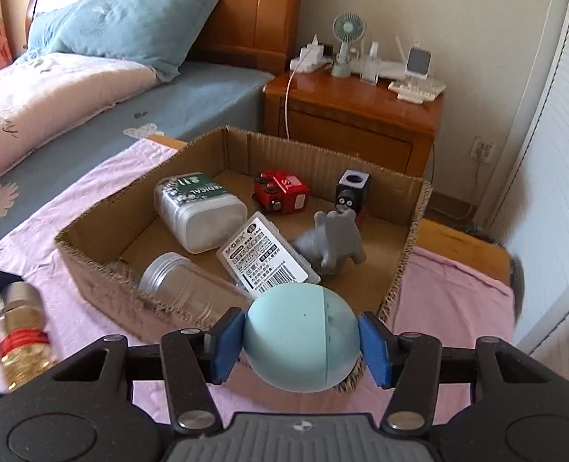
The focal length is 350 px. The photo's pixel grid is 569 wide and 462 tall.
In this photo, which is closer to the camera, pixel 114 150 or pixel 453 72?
pixel 114 150

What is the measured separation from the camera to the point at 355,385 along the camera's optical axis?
0.559ft

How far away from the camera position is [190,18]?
93.0cm

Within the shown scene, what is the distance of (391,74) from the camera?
0.977 meters

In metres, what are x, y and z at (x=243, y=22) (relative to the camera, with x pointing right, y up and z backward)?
(-0.140, 0.672, -0.996)

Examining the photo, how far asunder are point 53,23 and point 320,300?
1.869m

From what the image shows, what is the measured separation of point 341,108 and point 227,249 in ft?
2.158

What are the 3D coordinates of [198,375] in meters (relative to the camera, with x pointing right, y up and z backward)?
(-0.020, -0.032, -0.074)

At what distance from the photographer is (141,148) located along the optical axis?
0.500m

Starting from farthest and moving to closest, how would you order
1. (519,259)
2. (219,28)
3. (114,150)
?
1. (219,28)
2. (519,259)
3. (114,150)

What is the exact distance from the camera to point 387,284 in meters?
0.304

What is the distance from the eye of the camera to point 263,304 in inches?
5.13

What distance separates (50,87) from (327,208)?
0.753 meters

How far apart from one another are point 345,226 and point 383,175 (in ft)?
0.382

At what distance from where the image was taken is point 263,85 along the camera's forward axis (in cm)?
95.4

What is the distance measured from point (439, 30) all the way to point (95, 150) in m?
1.049

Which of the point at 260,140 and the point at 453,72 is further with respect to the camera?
the point at 453,72

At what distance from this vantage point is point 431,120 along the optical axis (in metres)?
0.805

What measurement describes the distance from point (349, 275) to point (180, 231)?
0.154 metres

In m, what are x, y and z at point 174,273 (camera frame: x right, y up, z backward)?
(-0.079, -0.031, -0.246)

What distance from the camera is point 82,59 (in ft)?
2.947

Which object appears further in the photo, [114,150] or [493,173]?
[493,173]

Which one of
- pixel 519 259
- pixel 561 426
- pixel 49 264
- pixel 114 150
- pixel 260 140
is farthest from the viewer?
pixel 519 259
